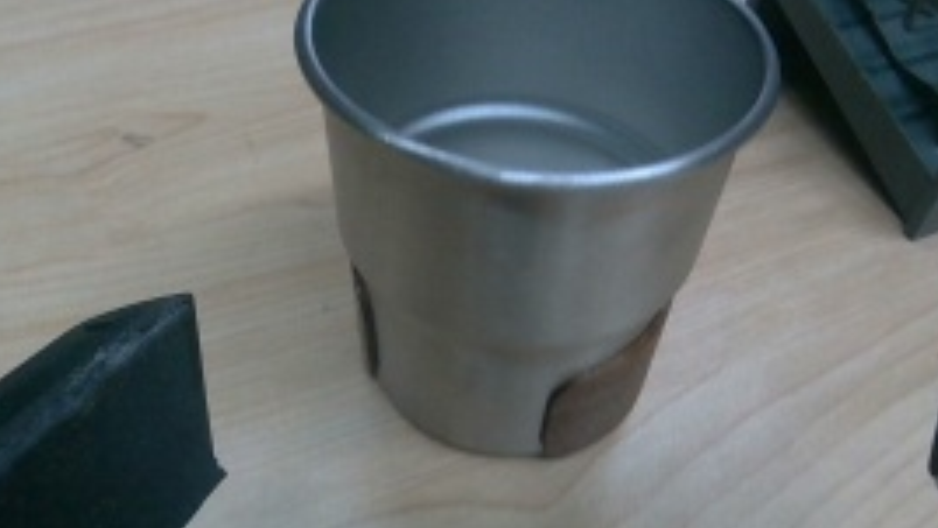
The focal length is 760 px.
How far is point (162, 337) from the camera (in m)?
0.08
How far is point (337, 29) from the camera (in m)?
0.13
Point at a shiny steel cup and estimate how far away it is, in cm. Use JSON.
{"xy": [544, 78], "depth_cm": 16.9}
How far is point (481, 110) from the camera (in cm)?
17.4
